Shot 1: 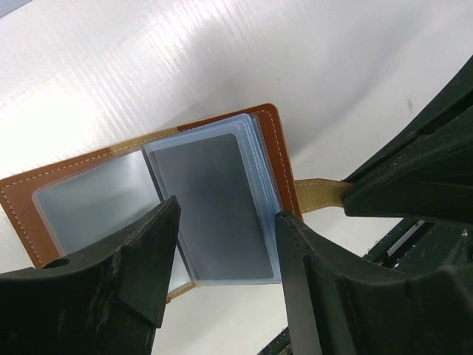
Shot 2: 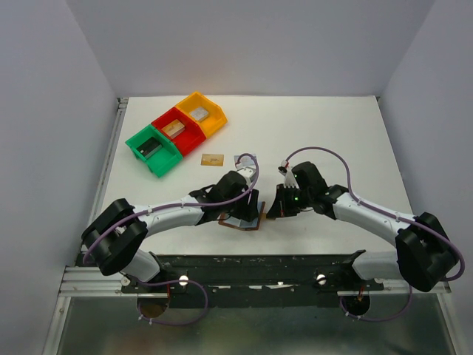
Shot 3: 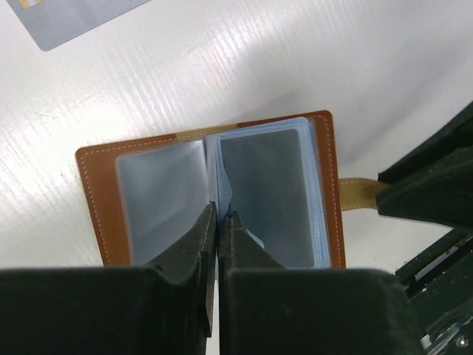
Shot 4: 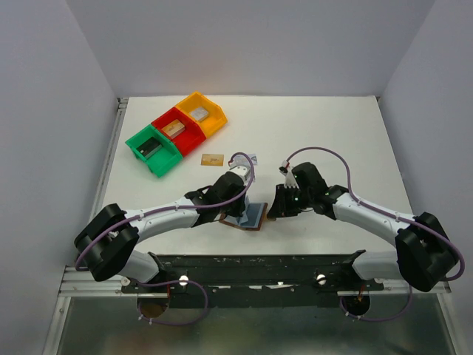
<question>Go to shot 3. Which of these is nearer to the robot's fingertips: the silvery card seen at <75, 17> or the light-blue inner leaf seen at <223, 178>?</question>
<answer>light-blue inner leaf</answer>
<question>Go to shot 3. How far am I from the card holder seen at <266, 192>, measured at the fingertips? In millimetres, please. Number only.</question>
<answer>25</answer>
